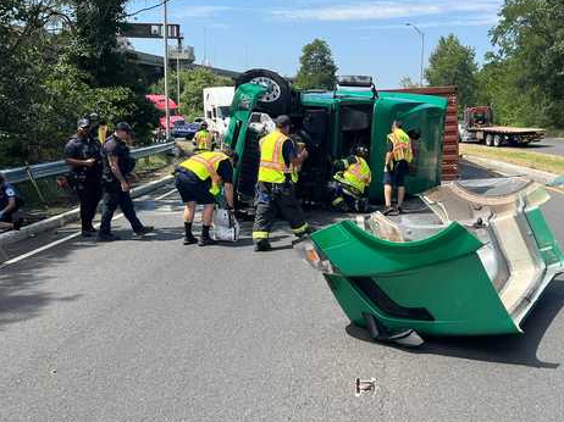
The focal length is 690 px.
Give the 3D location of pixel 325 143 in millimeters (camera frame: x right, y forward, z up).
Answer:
(747, 11876, 1166)

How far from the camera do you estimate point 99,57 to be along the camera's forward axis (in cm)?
2359

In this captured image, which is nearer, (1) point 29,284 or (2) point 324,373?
(2) point 324,373

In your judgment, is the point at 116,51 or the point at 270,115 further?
the point at 116,51

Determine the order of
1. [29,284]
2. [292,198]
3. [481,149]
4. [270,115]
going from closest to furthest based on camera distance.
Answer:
[29,284] < [292,198] < [270,115] < [481,149]

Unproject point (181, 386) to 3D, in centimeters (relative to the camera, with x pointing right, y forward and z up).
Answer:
(-62, 448, -110)

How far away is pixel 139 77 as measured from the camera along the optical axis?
26.9m

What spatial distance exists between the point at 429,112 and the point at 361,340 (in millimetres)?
7861

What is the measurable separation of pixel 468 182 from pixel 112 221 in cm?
711

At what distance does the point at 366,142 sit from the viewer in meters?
12.2

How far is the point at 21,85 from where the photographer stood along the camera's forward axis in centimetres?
1462

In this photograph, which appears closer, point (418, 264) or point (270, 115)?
point (418, 264)

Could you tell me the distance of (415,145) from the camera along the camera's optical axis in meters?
12.0

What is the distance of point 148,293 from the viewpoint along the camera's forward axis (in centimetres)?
698

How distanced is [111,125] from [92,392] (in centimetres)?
1721

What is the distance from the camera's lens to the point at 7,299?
23.2 ft

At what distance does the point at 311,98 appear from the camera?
11969 mm

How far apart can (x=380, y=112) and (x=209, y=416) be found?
8.65 meters

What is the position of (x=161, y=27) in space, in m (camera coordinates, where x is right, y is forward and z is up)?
(-6.54, 38.21, 10.05)

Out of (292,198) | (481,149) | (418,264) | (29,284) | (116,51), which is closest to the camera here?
(418,264)

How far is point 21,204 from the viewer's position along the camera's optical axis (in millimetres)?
11265

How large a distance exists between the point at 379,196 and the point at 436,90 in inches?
196

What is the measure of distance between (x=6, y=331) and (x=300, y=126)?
672 centimetres
